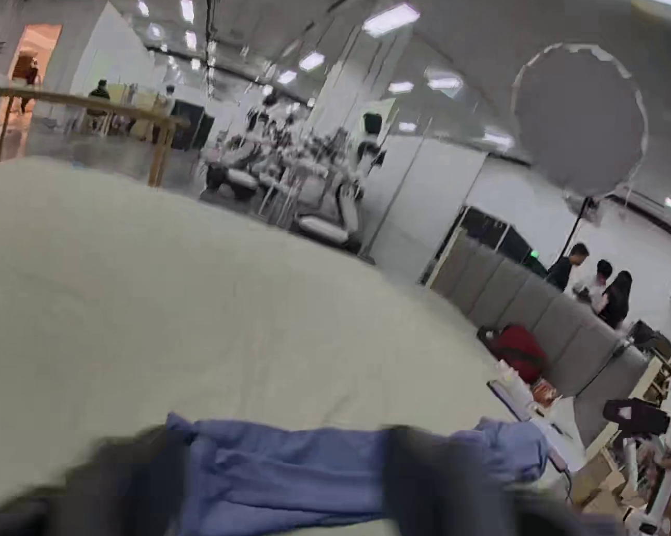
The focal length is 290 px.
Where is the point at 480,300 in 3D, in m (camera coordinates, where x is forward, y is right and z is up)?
(1.269, 0.673, -0.132)

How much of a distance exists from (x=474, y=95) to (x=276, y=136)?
6615mm

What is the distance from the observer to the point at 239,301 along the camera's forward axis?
502 millimetres

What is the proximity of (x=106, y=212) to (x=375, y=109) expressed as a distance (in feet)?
13.50

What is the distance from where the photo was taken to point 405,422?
0.41 meters

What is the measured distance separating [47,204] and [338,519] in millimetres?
822

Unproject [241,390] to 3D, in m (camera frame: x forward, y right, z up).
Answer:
(0.311, -0.107, -0.144)

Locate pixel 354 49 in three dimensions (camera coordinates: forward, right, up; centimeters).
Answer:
(518.7, 59.9, 460.4)

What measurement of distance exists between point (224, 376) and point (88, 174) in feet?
3.23

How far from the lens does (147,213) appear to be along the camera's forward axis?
0.68 metres

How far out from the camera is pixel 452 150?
3.12 metres

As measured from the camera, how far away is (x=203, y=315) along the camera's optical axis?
0.41 meters

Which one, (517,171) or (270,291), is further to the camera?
(517,171)

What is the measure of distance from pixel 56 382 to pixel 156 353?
0.413ft

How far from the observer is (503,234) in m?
4.04

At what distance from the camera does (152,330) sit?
0.32 metres

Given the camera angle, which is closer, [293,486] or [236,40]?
[293,486]

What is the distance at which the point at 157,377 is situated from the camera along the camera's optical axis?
25.8cm

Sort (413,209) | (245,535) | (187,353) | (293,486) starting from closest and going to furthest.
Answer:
(245,535), (293,486), (187,353), (413,209)

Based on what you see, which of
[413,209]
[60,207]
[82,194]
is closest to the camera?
[60,207]

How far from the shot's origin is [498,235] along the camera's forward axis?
411.4cm

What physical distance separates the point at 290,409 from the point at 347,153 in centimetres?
280.8

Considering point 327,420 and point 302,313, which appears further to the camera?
point 302,313
